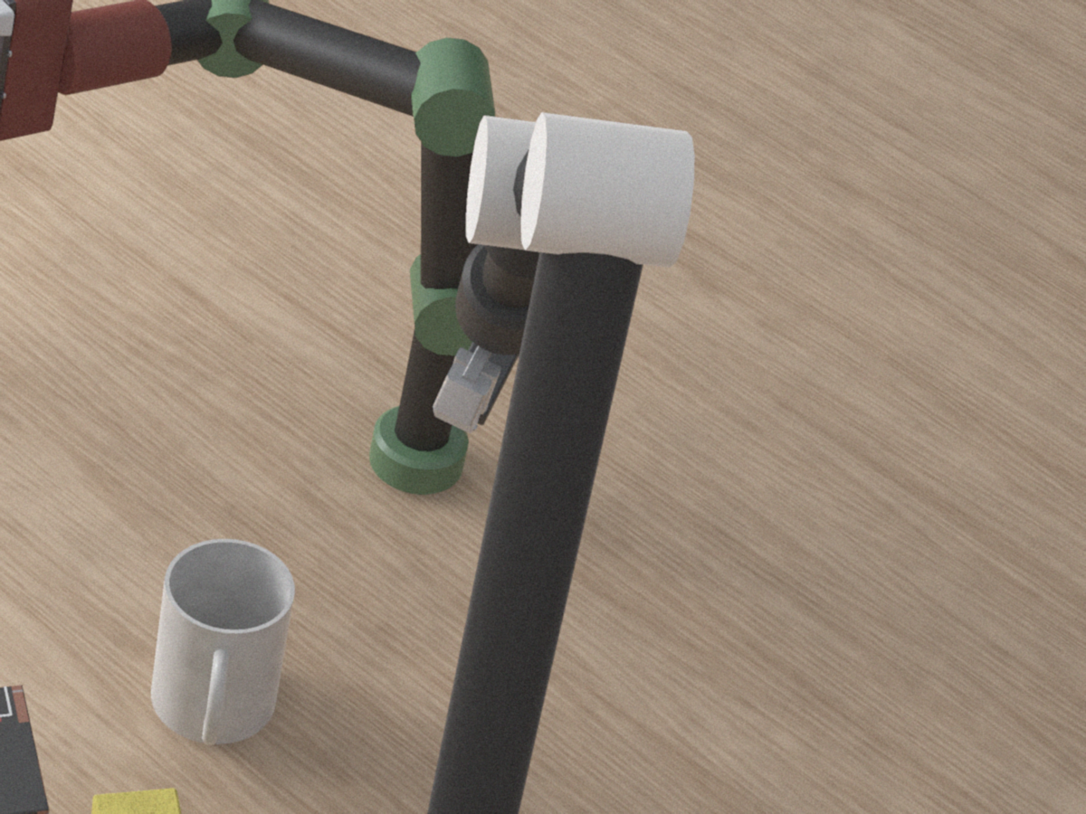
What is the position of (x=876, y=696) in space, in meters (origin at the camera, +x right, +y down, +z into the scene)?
(0.250, 0.217, 1.862)

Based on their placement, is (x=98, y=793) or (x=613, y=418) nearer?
(x=98, y=793)

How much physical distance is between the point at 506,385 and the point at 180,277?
0.945 ft

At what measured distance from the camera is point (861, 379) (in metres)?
2.14

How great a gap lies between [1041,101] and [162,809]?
130.8cm

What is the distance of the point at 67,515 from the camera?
184.7cm

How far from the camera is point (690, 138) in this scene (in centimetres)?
124.5

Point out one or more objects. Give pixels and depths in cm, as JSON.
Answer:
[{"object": "mug", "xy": [214, 663], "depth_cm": 163.8}]

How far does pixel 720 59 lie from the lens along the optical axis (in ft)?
8.13

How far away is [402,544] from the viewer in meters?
1.89

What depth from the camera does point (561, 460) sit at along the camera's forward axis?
1.31 meters

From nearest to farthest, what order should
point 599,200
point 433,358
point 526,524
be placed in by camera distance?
point 599,200
point 526,524
point 433,358

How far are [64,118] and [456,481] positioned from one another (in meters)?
0.54

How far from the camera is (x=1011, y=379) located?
2179mm

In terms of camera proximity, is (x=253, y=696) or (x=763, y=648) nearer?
(x=253, y=696)

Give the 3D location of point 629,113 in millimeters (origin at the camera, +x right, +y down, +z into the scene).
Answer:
(83, -281, 2376)

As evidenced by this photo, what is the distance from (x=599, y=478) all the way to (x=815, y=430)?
209 mm

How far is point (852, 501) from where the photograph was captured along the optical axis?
2021 millimetres
